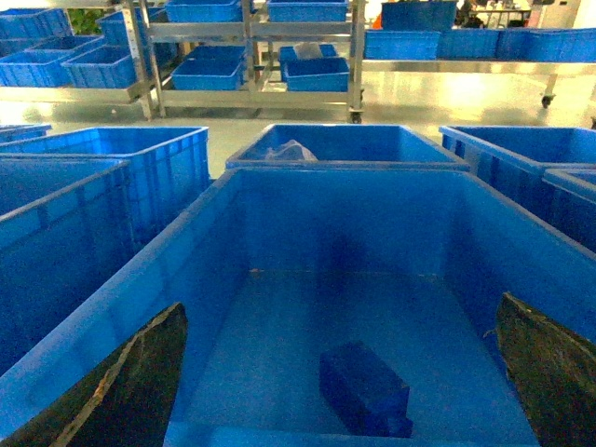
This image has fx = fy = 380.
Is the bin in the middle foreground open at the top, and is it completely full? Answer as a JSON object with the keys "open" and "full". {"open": true, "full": false}
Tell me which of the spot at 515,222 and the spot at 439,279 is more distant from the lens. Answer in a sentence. Of the spot at 515,222 and the spot at 439,279, the more distant from the viewpoint is the spot at 439,279.
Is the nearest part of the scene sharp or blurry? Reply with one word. Sharp
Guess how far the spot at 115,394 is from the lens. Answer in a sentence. The spot at 115,394 sits 70 millimetres from the camera.
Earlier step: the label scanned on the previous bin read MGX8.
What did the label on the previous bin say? The label on the previous bin read MGX8.
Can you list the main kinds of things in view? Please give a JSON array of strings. ["blue bins", "small dark blue block", "metal shelving", "dark gripper fingers", "crumpled clear plastic"]
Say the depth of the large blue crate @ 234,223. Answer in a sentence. The camera sees the large blue crate @ 234,223 at a depth of 472 millimetres.
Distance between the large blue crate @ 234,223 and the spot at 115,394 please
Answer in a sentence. The Euclidean distance from the large blue crate @ 234,223 to the spot at 115,394 measures 408 millimetres.
